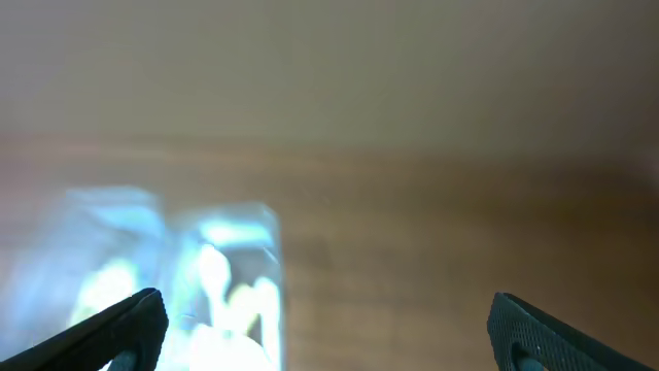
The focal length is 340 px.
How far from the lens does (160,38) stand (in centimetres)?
48.9

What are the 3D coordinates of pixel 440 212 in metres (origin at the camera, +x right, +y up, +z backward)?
(0.200, -0.050, -0.589)

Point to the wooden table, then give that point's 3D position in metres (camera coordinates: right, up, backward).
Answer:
(453, 237), at (0.213, -0.089, -0.558)

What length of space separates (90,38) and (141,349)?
1.905 feet

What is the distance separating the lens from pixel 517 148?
610mm

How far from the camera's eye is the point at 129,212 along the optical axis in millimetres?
559

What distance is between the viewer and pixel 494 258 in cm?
53.3

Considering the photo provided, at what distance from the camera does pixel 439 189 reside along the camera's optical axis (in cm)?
62.0

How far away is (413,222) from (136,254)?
465mm

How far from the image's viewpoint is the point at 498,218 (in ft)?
1.898

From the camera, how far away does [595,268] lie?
52.0cm

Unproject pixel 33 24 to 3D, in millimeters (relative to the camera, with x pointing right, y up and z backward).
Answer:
(-433, 236, -489)

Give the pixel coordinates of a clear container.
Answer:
(98, 232)

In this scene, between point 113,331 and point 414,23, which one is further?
point 414,23

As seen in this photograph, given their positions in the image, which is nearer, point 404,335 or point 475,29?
point 475,29

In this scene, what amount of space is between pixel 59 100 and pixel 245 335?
1.826 feet

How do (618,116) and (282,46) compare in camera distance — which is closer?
(282,46)

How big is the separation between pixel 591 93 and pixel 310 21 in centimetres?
43.3

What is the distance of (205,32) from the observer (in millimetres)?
474
